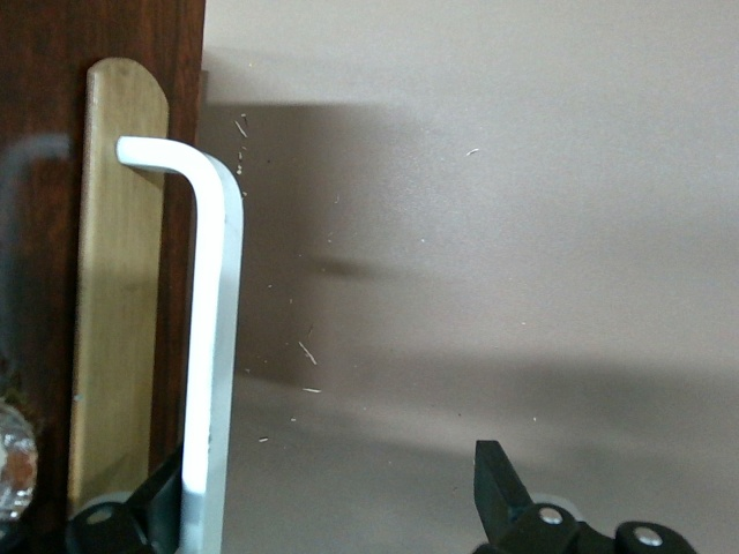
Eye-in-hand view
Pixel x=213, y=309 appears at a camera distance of 10.9 centimeters.
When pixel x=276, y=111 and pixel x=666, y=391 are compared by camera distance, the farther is pixel x=276, y=111.
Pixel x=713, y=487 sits 22.7 centimeters from the camera.
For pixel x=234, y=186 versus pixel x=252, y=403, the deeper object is pixel x=252, y=403.
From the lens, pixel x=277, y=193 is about 27.0 centimeters away.
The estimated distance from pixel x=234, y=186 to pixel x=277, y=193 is 16.3 centimeters.
